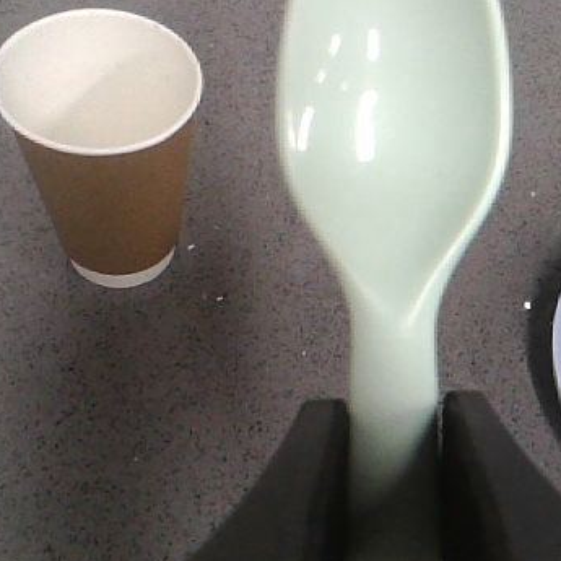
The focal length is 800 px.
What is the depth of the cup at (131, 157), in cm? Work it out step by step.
True size: about 13.0 cm
Edges: (62, 12), (175, 248)
Size in the image = sqrt((175 - 62)^2 + (248 - 12)^2) = 262 px
Depth = focal length * true size / size in the image = 800 * 13.0 / 262 = 39.7 cm
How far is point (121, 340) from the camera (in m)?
0.426
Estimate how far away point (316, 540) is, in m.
0.080
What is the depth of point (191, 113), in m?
0.352
